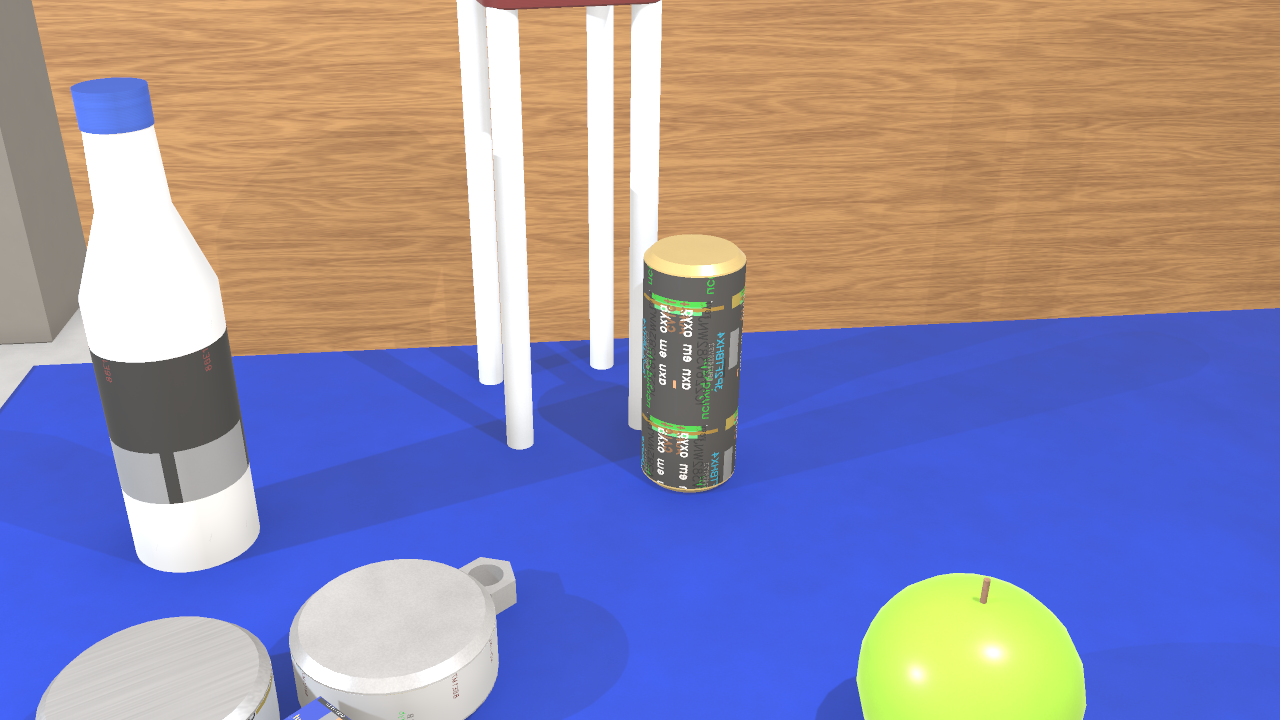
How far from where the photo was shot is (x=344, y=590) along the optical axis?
0.486 meters

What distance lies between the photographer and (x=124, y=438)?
522 millimetres

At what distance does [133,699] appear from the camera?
1.400ft

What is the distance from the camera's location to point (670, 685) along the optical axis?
48.6 cm

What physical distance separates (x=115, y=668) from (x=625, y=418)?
1.087ft

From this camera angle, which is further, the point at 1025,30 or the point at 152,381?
the point at 1025,30

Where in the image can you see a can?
(397, 642)

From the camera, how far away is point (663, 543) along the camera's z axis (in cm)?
57.9

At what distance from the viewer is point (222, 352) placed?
0.529 m

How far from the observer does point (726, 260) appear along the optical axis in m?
0.568

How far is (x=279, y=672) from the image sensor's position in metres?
0.491

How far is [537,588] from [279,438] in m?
0.215

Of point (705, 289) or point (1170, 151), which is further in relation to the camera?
point (1170, 151)

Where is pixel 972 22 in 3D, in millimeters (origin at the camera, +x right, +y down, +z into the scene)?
(265, -269, 901)

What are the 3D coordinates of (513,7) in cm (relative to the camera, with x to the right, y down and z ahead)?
(-6.1, -17.1, 54.8)

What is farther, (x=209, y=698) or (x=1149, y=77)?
(x=1149, y=77)

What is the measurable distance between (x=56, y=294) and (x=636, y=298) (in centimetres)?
206.1

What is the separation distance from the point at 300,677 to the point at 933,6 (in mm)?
702
